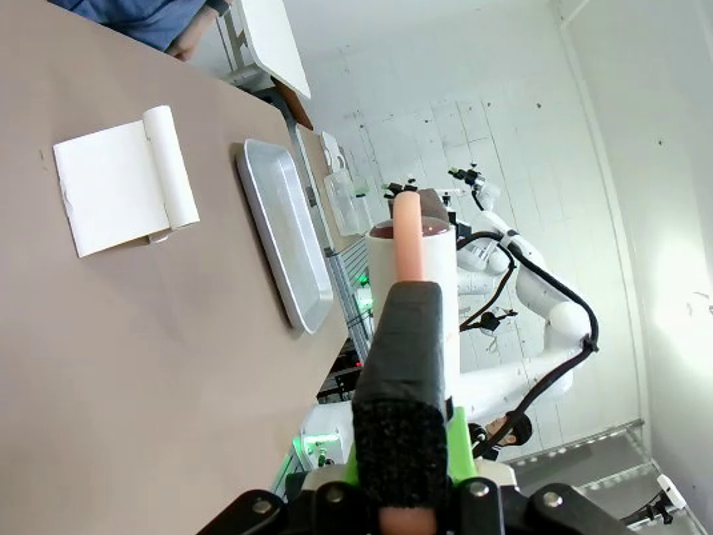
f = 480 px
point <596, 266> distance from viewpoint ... 366.7 centimeters
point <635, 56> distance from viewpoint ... 243.6 centimeters
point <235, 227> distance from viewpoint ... 72.0 centimeters
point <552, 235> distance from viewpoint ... 369.9 centimeters
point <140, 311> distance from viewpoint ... 43.4 centimeters
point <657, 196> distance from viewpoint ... 273.6 centimeters
